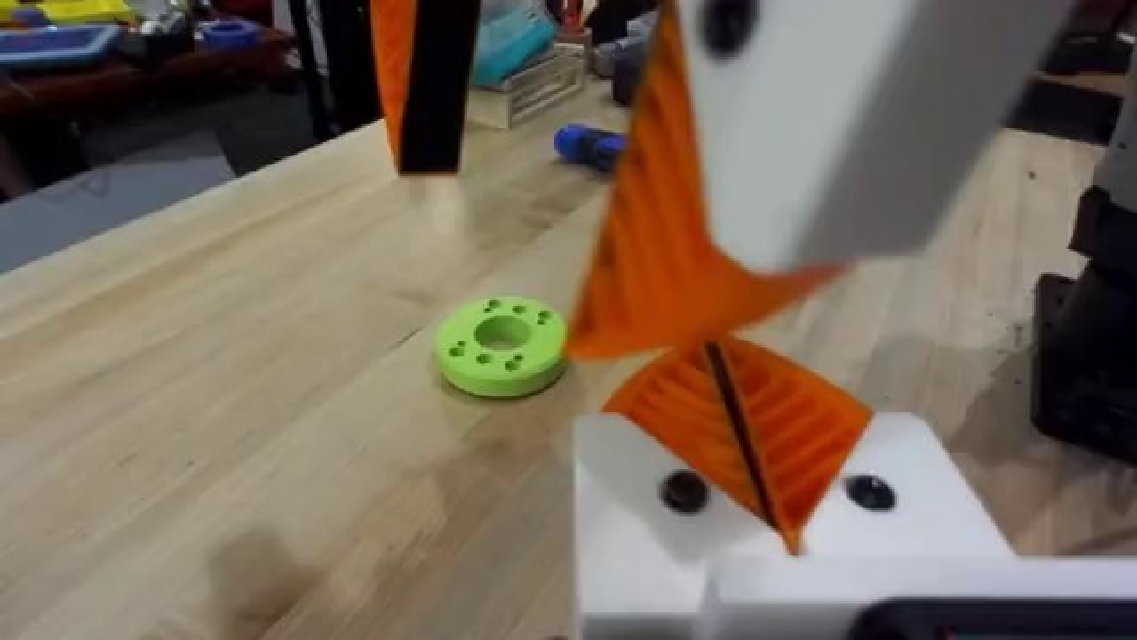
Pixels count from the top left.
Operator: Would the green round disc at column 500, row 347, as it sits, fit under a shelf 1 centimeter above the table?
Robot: No
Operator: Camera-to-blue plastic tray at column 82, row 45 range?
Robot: Around 123.7 centimeters
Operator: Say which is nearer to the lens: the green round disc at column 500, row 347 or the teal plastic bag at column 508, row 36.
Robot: The green round disc
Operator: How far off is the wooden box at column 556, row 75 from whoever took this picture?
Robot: Around 84.8 centimeters
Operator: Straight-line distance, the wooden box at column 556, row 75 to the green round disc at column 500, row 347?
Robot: Around 53.2 centimeters
